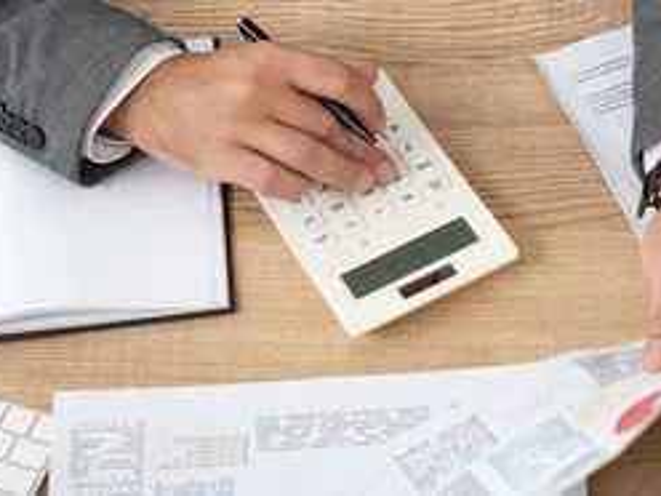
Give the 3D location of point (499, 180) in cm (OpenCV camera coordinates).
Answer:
(11, -4, 111)

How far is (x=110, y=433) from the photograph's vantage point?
103 centimetres

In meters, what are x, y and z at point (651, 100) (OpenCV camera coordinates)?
(0.21, -0.10, 1.09)

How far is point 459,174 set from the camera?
1102mm

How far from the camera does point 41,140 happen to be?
113cm

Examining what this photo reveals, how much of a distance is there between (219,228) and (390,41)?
0.20 m

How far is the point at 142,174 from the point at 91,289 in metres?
0.11

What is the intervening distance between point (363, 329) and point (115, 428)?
0.16 m

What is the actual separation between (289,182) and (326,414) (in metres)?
0.17

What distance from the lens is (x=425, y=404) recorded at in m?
1.01

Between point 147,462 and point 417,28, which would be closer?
point 147,462

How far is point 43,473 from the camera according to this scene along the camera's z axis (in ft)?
3.35

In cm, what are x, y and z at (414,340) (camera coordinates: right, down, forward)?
(5, 6, 105)

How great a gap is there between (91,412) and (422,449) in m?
0.21

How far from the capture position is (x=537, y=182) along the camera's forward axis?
3.63 ft

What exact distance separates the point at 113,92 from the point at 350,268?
0.69ft

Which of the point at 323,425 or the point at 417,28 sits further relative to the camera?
the point at 417,28

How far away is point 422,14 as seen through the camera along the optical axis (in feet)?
3.96

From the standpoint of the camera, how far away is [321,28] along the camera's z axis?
3.96 feet

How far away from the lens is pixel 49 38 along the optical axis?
1152mm
